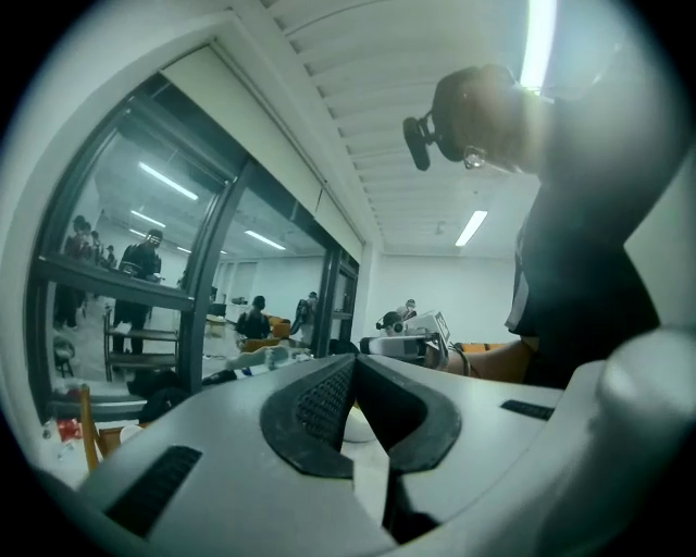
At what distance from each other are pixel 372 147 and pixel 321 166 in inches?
24.96

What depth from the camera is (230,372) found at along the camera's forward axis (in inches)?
44.22

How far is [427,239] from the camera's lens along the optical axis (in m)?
3.416

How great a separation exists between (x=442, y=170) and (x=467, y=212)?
1.034 meters

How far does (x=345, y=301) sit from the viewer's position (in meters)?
3.039

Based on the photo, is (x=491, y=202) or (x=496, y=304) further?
(x=496, y=304)

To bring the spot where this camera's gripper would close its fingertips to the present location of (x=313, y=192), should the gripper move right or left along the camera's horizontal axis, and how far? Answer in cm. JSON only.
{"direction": "left", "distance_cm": 40.8}

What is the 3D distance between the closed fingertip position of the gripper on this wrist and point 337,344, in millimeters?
2648

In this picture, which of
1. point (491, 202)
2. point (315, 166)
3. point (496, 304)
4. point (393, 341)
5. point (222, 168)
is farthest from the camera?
point (496, 304)

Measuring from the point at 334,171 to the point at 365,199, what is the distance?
37.64 inches

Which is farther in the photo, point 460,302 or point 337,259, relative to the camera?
point 460,302

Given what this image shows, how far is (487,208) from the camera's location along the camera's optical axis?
2046 mm

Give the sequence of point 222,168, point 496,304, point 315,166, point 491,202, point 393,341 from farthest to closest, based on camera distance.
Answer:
point 496,304 → point 491,202 → point 315,166 → point 222,168 → point 393,341

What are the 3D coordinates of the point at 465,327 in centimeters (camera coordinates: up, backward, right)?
(-112.7, -314.7, 257.3)

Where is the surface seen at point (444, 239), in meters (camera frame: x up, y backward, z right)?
(0.827, -3.265, 2.045)

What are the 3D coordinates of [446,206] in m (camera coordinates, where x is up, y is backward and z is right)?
(1.141, -2.284, 1.525)

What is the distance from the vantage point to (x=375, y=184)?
2.163m

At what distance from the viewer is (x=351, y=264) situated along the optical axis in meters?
2.990

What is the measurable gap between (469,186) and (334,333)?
3.115m

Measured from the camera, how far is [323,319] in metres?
2.237

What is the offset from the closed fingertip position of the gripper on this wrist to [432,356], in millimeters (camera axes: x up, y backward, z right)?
(-70, -118, 120)

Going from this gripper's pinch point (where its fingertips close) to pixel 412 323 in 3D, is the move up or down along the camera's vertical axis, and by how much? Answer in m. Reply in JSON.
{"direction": "down", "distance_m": 0.029}

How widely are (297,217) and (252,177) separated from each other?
0.701 metres

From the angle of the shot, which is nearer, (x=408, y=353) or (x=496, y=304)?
(x=408, y=353)

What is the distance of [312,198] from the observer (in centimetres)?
163.6

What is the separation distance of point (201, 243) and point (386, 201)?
248.0 centimetres

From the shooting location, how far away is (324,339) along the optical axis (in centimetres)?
216.6
